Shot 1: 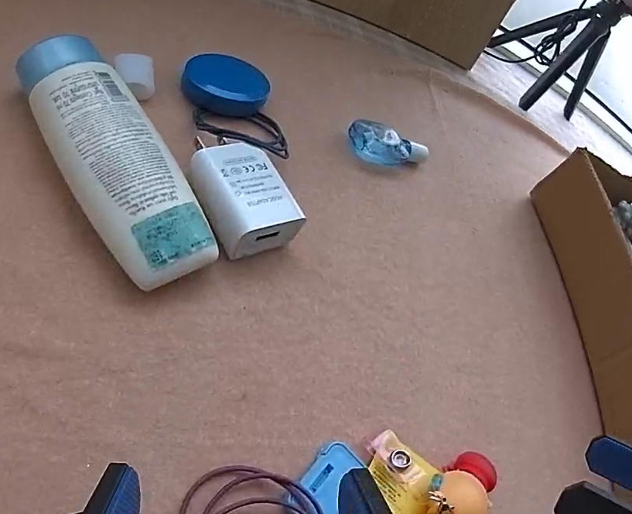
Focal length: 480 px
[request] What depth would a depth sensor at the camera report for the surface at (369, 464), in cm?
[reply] Around 17.8 centimeters
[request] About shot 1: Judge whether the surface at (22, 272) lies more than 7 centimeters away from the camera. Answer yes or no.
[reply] Yes
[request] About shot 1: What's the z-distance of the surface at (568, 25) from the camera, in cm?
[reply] Around 45.1 centimeters
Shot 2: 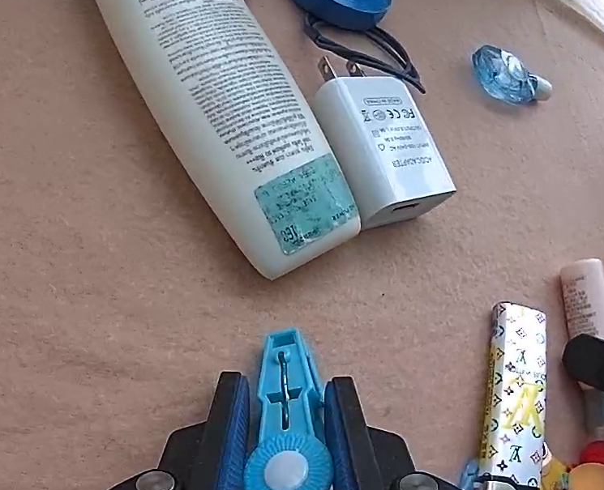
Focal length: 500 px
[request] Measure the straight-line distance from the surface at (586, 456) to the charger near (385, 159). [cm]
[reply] Around 14.4 centimeters
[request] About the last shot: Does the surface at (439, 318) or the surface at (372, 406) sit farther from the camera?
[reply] The surface at (439, 318)
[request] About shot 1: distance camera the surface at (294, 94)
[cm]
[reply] Around 28.7 centimeters
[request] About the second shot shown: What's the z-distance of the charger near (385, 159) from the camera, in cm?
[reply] Around 14.8 centimeters
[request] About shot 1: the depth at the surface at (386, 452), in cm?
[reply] Around 17.9 centimeters
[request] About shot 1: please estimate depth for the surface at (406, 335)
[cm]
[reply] Around 22.3 centimeters
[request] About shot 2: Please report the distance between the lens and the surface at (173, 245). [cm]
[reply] Around 13.3 centimeters
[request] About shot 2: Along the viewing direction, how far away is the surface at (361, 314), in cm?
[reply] Around 15.1 centimeters
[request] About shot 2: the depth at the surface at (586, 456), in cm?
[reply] Around 16.5 centimeters
